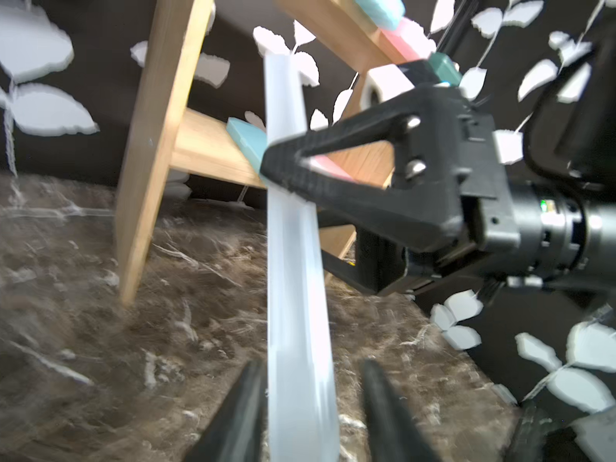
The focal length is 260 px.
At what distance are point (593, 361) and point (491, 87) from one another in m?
0.70

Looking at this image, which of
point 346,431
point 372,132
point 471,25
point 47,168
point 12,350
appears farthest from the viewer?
point 471,25

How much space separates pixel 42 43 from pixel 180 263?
375 millimetres

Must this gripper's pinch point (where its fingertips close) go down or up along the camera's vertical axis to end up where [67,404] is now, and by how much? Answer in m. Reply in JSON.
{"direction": "down", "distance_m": 0.106}

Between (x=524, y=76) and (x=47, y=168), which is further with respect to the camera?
(x=524, y=76)

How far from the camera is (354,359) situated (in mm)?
475

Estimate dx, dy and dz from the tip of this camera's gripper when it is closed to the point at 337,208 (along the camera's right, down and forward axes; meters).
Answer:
(0.011, -0.058, 0.023)

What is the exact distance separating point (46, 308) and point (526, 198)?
45.9cm

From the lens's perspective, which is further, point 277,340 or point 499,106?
point 499,106

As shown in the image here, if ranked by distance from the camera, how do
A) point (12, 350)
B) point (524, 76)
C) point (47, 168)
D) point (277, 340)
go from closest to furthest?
1. point (277, 340)
2. point (12, 350)
3. point (47, 168)
4. point (524, 76)

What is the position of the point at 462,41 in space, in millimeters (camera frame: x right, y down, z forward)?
(492, -564, 796)

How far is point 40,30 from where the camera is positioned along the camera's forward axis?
389 millimetres

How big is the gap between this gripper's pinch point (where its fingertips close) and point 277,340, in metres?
0.02

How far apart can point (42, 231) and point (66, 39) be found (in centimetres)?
28.2

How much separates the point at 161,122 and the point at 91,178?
1.291 ft

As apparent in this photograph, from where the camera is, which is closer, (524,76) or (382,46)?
(382,46)

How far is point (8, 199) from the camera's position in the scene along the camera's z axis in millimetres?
397

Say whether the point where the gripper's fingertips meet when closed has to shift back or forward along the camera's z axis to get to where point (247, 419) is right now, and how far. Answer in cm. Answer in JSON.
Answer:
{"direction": "back", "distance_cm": 2.7}

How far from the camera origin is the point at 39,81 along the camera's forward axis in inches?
16.48

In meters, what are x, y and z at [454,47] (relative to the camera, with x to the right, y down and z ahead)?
(0.474, -0.559, 0.813)

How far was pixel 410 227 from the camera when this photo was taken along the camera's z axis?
0.10 meters

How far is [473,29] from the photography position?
2.541 feet

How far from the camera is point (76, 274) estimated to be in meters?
0.36

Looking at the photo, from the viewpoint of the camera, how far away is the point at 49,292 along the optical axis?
1.059 ft

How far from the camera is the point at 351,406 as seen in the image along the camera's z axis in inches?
15.67

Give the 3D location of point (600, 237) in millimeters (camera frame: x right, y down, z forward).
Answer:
(138, 3, 119)

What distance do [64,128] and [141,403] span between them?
0.47 meters
